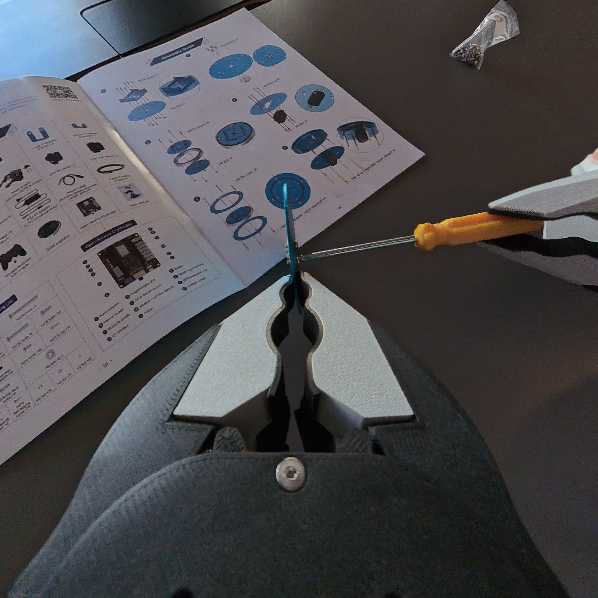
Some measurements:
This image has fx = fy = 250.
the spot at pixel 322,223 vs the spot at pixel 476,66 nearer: spot at pixel 322,223
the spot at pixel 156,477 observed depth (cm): 5.0
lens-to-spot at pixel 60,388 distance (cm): 15.9
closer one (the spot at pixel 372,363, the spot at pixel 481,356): spot at pixel 372,363
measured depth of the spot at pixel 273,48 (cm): 28.0
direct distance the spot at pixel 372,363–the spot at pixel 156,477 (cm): 6.1
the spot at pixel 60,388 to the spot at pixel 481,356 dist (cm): 28.6
